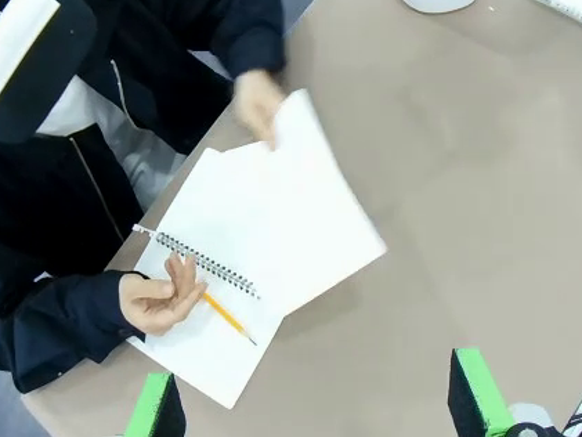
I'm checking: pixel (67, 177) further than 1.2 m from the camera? Nope.
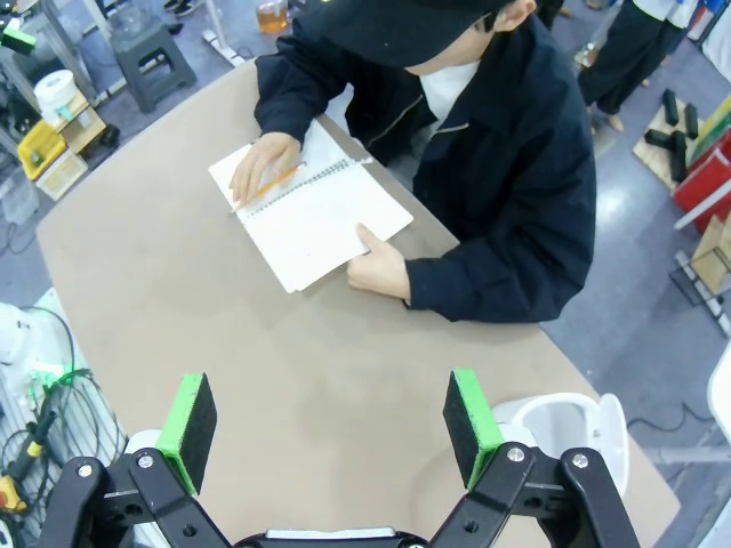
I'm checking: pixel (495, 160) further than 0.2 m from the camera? Yep.
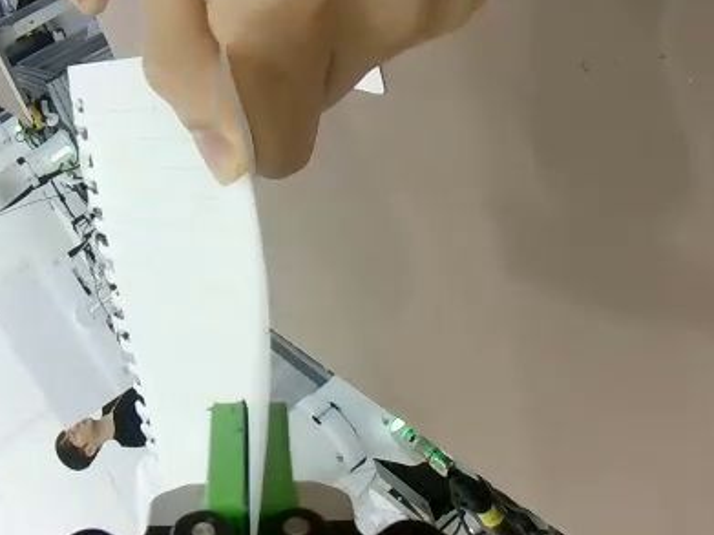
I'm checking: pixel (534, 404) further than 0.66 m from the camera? Nope.
